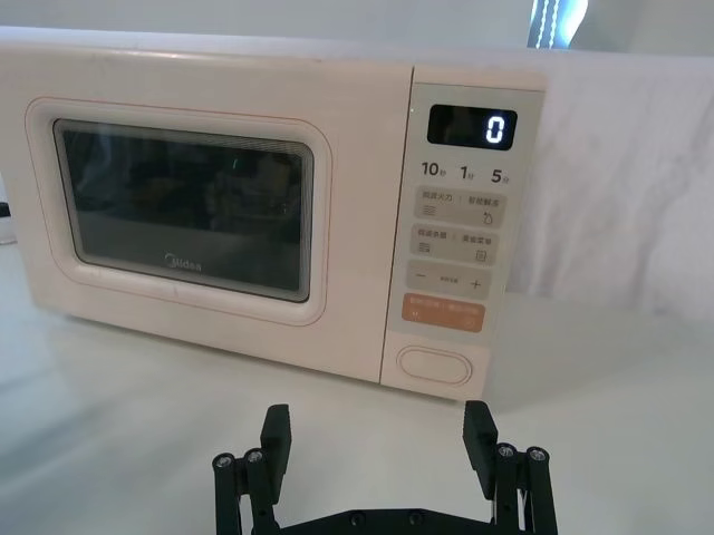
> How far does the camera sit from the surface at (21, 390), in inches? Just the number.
13.3
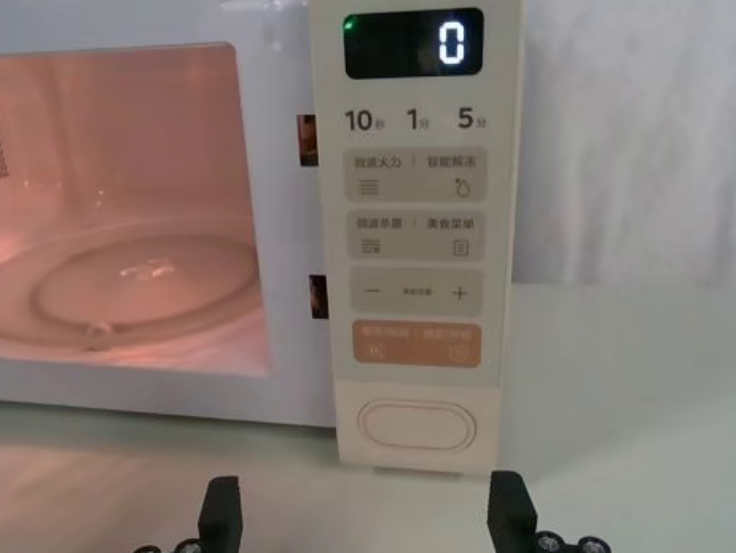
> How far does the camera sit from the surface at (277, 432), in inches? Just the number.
14.6
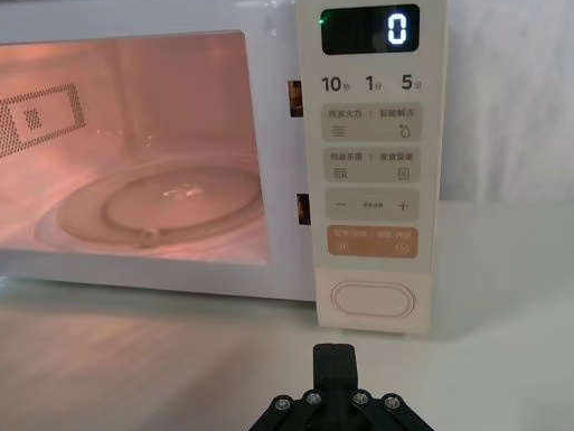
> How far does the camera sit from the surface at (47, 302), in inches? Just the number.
16.2
